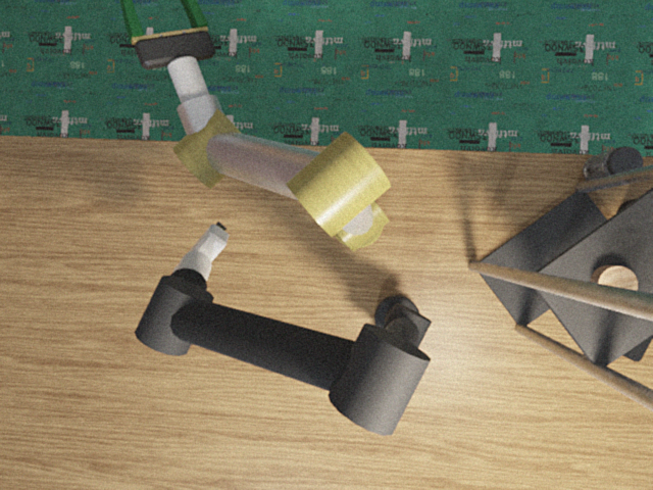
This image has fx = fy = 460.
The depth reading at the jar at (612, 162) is 0.82 m.
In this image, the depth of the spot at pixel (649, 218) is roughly 0.62 m.
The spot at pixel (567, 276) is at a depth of 0.63 m.
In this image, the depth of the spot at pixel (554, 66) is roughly 1.79 m.
